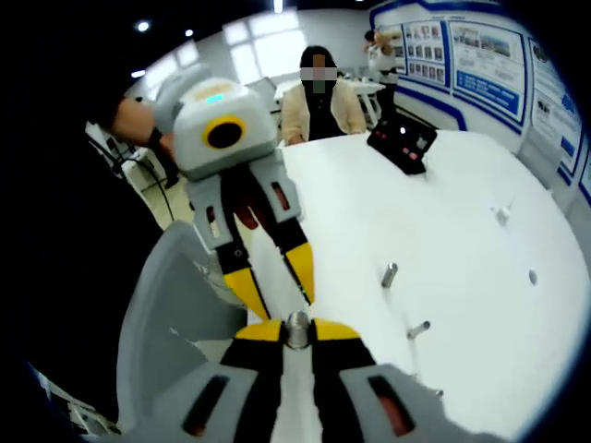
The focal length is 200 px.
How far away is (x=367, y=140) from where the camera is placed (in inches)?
22.66

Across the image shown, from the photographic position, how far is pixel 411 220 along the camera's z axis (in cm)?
34.5

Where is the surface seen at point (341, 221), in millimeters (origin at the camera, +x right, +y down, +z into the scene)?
(85, -13, 380)

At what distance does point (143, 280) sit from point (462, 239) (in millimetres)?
545

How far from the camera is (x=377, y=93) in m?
1.59

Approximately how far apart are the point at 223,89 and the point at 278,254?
300 mm

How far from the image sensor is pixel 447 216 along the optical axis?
1.074 feet

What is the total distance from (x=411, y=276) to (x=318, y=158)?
0.43m

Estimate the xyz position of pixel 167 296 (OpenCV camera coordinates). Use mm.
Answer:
(-195, 102, 228)

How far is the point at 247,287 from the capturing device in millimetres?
133

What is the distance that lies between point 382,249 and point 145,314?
1.271 ft

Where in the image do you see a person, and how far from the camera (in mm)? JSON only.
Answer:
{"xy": [323, 102], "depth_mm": 743}

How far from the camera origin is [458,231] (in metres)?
0.30

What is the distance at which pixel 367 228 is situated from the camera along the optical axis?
35.6 cm

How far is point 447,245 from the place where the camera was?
0.29 meters

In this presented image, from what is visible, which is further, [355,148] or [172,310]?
[355,148]

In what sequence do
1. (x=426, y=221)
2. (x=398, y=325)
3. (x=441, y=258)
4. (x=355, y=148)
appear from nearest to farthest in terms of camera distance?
(x=398, y=325) → (x=441, y=258) → (x=426, y=221) → (x=355, y=148)

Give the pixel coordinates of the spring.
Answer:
(295, 323)

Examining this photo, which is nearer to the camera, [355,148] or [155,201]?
[355,148]
